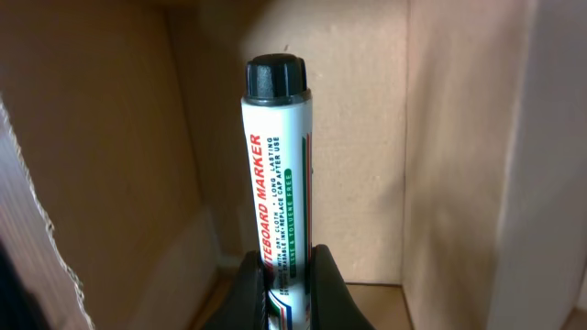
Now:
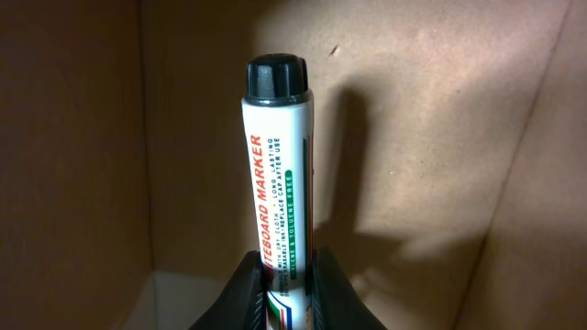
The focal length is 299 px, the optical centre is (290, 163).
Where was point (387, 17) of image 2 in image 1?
[310, 23]
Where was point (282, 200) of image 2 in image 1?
moved
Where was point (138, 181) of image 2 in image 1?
[186, 150]
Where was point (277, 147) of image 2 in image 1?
moved
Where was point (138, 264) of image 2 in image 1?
[194, 204]
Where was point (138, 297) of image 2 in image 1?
[198, 227]
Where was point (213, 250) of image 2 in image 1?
[239, 189]
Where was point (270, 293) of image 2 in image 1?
on the gripper
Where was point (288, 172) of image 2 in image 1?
moved
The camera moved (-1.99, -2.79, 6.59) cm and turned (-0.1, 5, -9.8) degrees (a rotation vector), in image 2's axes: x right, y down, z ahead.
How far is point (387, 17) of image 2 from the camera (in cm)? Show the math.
Match in image 1: (310, 23)
Lens distortion: small
Corrected for the turn = (310, 23) rotated by (0.1, -5, 9.8) degrees = (307, 26)
Disparity in x = 307 - 387 = -80 px
Pixels from centre = 307 - 290 = 17 px
Depth = (focal length · move right - pixels from centre · move ahead) / disparity = (299 · (-1.99) - 17 · 6.59) / (-80) = (-595.01 - 112.03) / (-80) = -707.04 / (-80) = 8.8 cm
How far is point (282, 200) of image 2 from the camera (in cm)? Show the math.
Match in image 1: it moved, so can't triangulate
Depth ≈ 6.8 cm
